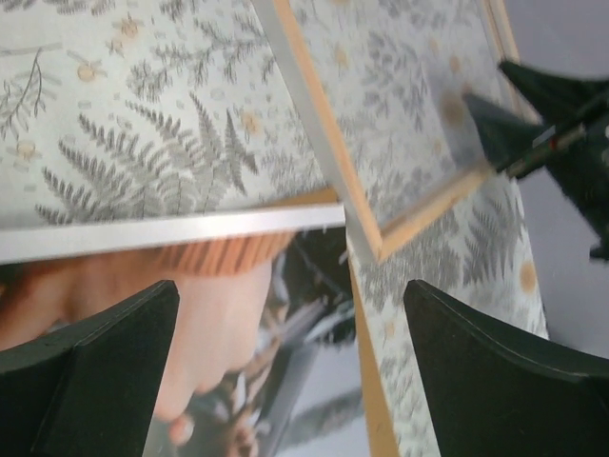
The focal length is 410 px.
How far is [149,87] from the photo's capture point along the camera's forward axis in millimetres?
259

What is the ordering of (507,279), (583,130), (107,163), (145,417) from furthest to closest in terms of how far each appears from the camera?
(507,279) > (583,130) > (107,163) > (145,417)

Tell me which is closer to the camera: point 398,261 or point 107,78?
point 107,78

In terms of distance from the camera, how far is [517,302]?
1.644ft

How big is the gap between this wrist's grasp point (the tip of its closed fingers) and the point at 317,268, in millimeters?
173

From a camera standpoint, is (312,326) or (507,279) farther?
(507,279)

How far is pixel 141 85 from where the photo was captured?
256mm

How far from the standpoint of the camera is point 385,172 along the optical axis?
380 mm

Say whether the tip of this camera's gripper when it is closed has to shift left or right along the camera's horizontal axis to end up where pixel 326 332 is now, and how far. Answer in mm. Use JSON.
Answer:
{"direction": "right", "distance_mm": 22}

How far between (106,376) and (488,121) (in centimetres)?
39.9

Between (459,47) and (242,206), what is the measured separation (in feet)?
1.10

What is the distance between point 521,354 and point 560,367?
0.039 feet

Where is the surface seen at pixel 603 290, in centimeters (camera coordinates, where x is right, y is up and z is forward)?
(40.3, -8.4, 54.9)

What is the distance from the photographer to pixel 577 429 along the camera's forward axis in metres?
0.06

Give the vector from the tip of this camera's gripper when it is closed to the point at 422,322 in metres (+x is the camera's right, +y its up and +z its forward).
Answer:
(0.041, -0.009, -0.019)

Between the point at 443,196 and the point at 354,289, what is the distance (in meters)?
0.14

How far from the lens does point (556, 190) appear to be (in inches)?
21.82

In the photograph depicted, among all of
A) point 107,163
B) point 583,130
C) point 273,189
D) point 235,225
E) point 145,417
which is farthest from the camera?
point 583,130

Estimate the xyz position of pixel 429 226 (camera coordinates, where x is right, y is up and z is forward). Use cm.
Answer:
(12.6, 0.2, 41.3)

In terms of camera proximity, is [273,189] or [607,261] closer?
[273,189]

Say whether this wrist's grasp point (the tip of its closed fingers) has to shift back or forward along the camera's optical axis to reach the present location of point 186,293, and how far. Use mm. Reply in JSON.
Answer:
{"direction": "forward", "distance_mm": 112}

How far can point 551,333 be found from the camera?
616 millimetres

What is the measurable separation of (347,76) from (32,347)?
13.08 inches

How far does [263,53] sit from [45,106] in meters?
0.16

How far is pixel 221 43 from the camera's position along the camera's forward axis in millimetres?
291

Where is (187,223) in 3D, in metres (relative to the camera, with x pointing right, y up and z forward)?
(-0.076, 0.003, 0.264)

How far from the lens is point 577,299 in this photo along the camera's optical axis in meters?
0.58
